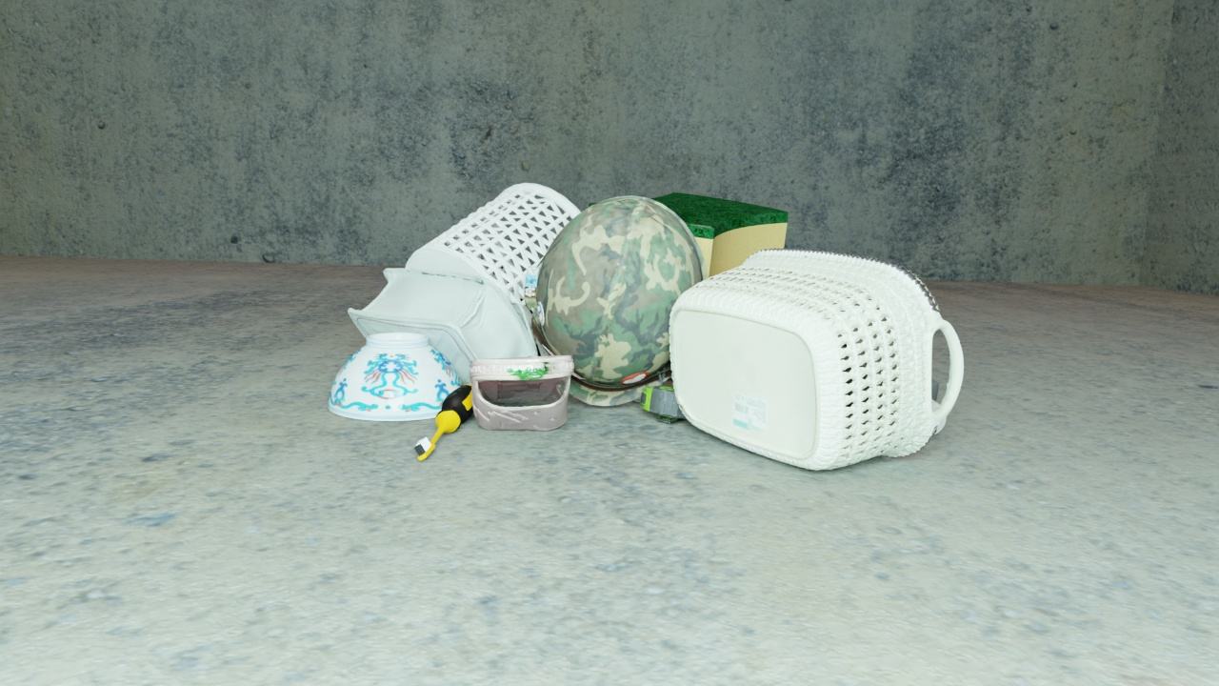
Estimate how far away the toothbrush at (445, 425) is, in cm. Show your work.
Edge pixels: (414, 449), (470, 394)
True size parallel to the image plane ~ 7.4 cm
Apparent size = sqrt((470 - 414)**2 + (449 - 394)**2) = 78 px
Focal length ~ 870 px
Distance = focal length * true size / apparent size = 870 * 7.4 / 78 = 82.5 cm
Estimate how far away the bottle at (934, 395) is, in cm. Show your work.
Edge pixels: (849, 389), (940, 430)
True size parallel to the image plane ~ 10.7 cm
Apparent size = sqrt((940 - 849)**2 + (430 - 389)**2) = 100 px
Distance = focal length * true size / apparent size = 870 * 10.7 / 100 = 93.1 cm
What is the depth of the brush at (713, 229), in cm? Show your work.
Edge pixels: (654, 199), (788, 218)
True size parallel to the image plane ~ 18.9 cm
Apparent size = sqrt((788 - 654)**2 + (218 - 199)**2) = 135 px
Distance = focal length * true size / apparent size = 870 * 18.9 / 135 = 121.8 cm
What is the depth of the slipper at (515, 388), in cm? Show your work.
Edge pixels: (471, 393), (569, 393)
True size parallel to the image plane ~ 9.6 cm
Apparent size = 569 - 471 = 98 px
Distance = focal length * true size / apparent size = 870 * 9.6 / 98 = 85.2 cm
